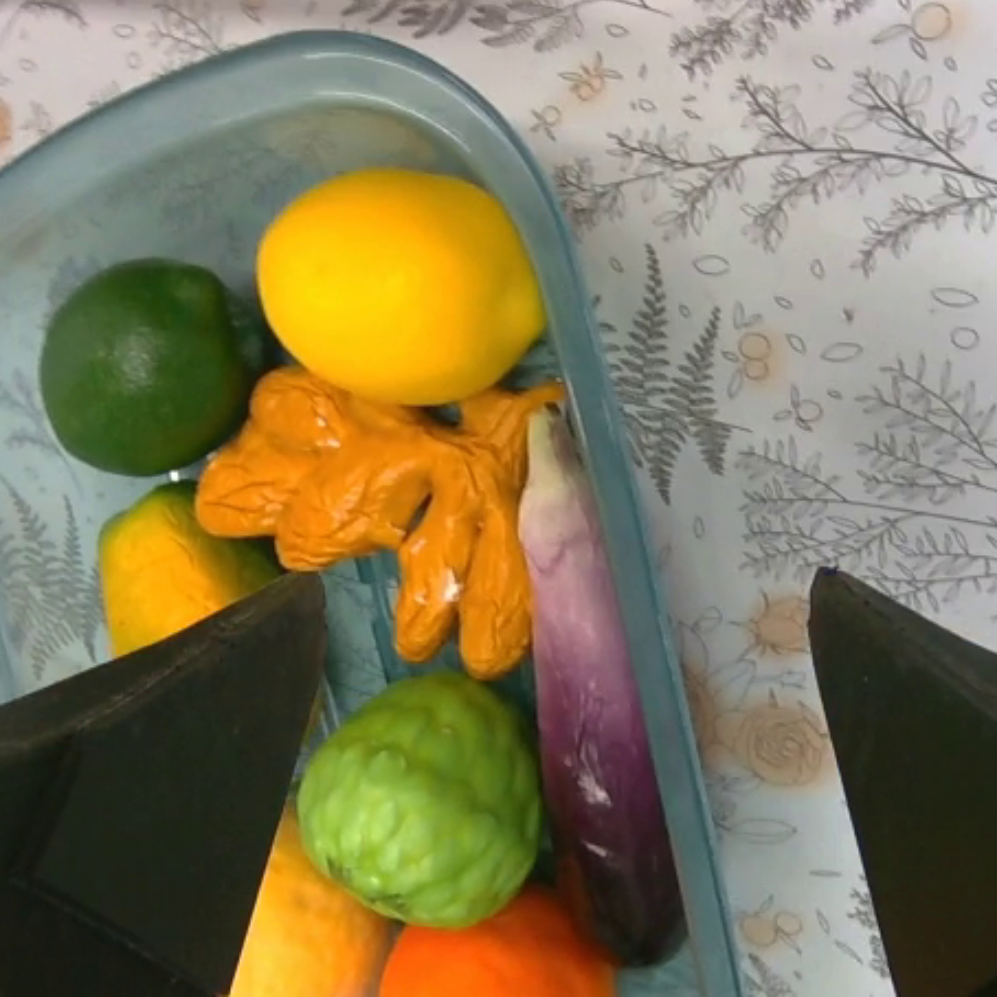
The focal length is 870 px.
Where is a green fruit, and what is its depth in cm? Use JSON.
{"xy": [420, 798], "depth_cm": 23.0}
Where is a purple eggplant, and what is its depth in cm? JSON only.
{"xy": [620, 886], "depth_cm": 24.5}
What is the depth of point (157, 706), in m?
0.089
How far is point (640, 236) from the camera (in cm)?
25.8
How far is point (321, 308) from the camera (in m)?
0.231
